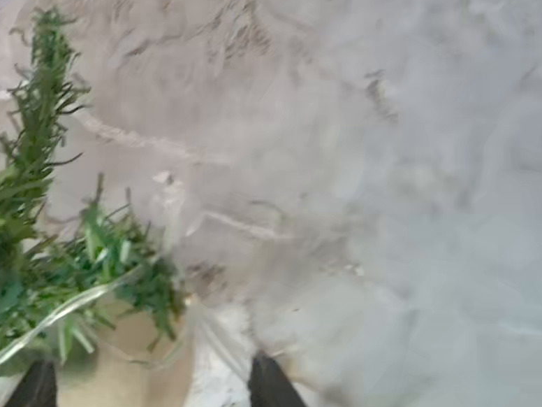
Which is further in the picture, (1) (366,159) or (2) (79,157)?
(2) (79,157)

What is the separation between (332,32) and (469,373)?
18.7 cm

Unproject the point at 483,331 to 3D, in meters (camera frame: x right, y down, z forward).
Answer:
(0.093, 0.051, 0.262)

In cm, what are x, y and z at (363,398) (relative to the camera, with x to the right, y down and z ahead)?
(4.0, 8.6, 26.9)

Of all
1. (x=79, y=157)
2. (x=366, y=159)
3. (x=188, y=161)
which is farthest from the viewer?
(x=79, y=157)

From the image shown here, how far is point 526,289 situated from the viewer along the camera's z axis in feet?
0.857

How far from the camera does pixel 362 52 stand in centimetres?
30.5

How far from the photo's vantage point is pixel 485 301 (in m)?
0.264

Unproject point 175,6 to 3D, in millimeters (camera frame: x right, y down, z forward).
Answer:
(-75, -147, 353)

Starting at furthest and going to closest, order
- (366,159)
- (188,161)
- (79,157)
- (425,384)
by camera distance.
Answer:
(79,157), (188,161), (366,159), (425,384)

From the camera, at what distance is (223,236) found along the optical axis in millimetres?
304

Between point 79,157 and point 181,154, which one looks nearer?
point 181,154

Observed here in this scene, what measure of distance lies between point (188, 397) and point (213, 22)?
0.235 metres

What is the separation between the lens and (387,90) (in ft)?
0.970

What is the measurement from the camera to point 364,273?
0.280 metres

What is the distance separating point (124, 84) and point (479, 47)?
0.775 feet

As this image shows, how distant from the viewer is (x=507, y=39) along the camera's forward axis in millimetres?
285

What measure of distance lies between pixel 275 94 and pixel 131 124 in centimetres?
11.1

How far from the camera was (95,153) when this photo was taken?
345mm

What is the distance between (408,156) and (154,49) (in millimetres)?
196

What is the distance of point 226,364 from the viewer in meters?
0.284

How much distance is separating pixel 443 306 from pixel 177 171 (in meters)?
0.167

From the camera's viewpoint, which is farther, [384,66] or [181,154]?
[181,154]
